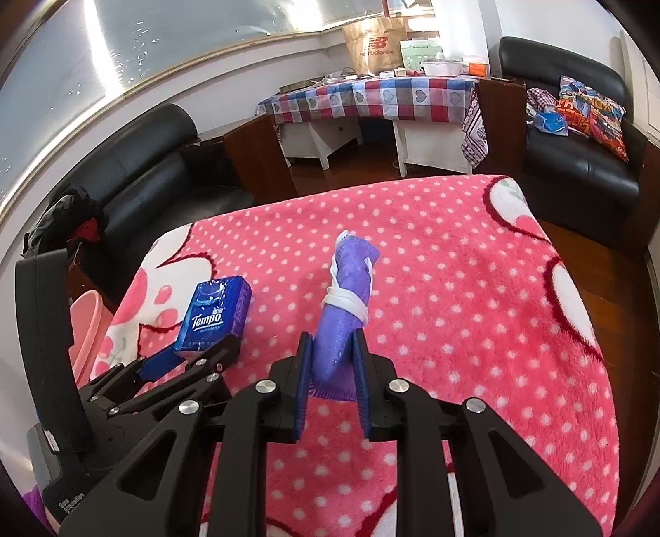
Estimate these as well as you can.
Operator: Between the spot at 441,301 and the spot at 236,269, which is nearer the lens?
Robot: That's the spot at 441,301.
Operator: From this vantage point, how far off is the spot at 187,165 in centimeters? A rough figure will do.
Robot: Roughly 90 centimeters.
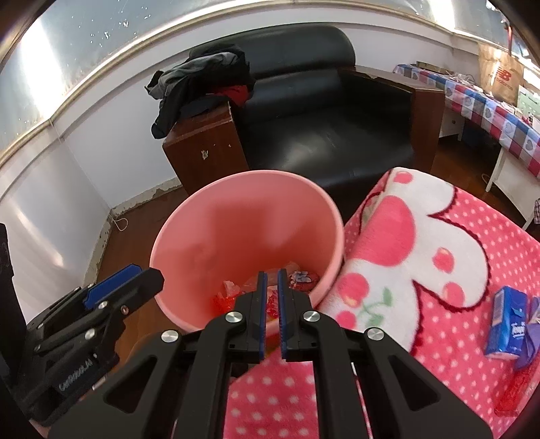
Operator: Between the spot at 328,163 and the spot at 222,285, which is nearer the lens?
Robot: That's the spot at 222,285.
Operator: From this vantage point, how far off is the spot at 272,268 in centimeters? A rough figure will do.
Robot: Roughly 40 centimeters.
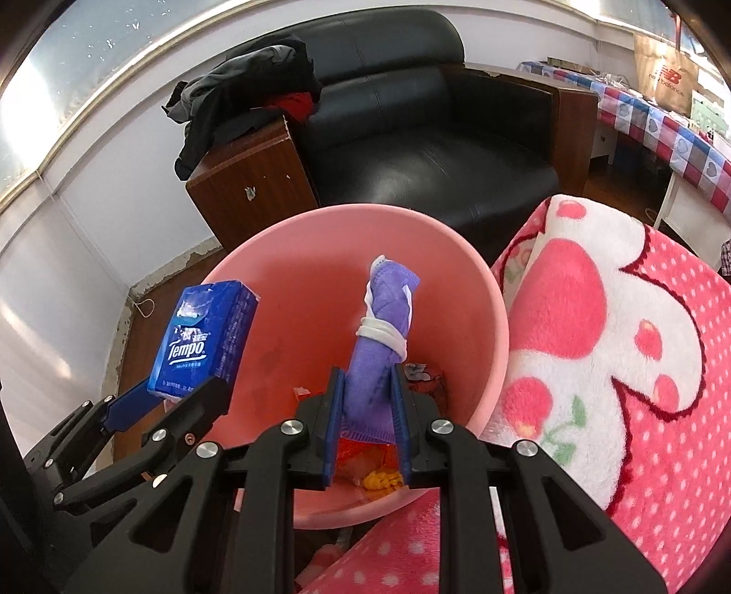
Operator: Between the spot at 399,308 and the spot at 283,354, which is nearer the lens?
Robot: That's the spot at 399,308.
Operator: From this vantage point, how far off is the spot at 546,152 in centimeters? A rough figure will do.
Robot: Roughly 49 centimeters.
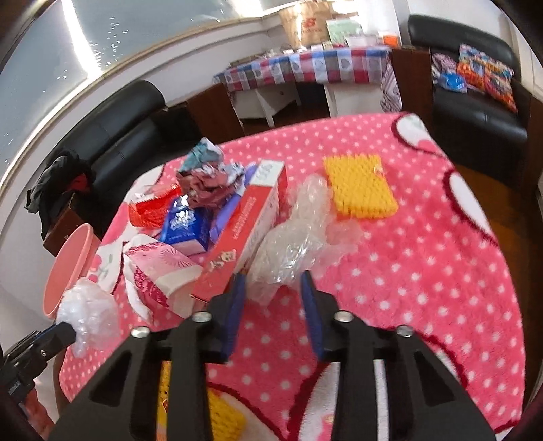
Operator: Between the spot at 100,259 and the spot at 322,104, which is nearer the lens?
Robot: That's the spot at 100,259.
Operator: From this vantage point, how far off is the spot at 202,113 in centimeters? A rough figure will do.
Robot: Roughly 67 centimeters.
